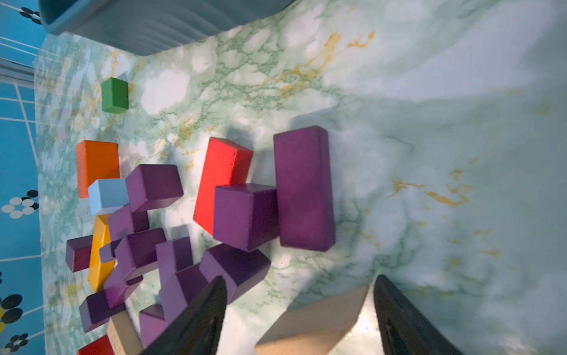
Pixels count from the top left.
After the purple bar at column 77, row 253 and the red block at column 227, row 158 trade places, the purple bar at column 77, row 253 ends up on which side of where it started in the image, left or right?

Right

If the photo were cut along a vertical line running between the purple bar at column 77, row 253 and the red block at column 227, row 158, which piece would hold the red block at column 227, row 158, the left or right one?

Right

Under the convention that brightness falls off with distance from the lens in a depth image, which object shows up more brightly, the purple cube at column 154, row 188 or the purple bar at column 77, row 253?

The purple cube

